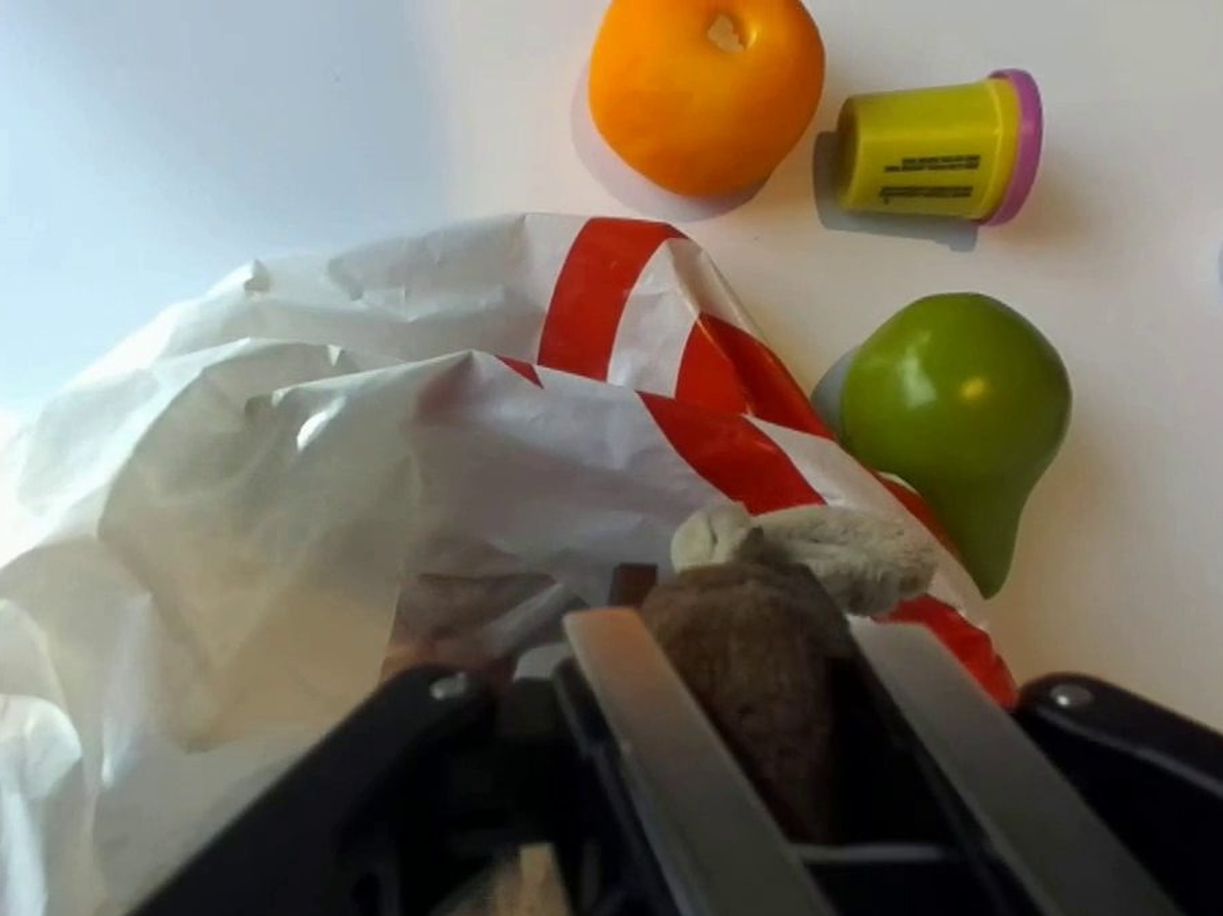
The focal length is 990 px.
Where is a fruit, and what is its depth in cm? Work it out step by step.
Location: (708, 69)
Endpoints: (589, 97), (819, 97)
Size in pixels = 819 − 589 = 230 px
Physical size ≈ 7.3 cm
Distance from the camera = focal length × physical size / size in pixels = 990 × 7.3 / 230 = 31.4 cm
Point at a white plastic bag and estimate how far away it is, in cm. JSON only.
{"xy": [360, 468], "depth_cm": 26.4}
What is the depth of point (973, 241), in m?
0.359
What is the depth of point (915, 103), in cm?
32.7
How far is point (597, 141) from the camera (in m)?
0.354
